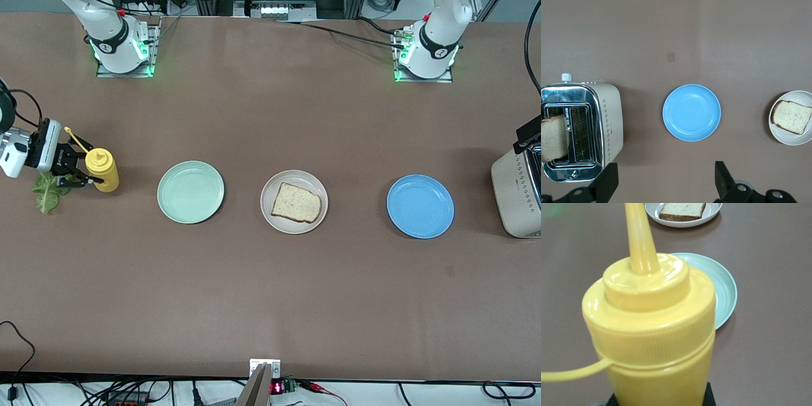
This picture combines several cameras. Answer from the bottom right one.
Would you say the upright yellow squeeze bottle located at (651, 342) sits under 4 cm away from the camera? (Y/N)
N.
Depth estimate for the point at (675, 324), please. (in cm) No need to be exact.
7
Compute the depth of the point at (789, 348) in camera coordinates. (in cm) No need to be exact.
32
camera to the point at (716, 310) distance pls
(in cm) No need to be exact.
36
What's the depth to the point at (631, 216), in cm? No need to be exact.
8
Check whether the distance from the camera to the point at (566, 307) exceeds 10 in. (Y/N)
Y.
